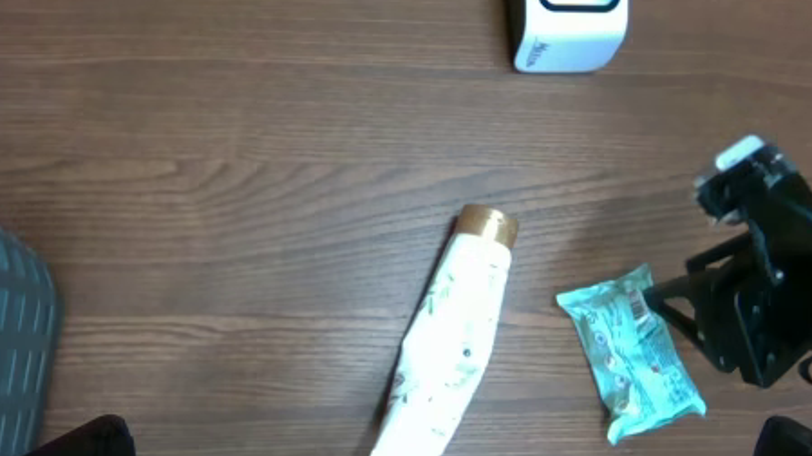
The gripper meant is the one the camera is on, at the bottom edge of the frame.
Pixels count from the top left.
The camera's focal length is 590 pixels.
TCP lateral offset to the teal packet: 174 millimetres to the right
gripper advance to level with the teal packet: 299 millimetres
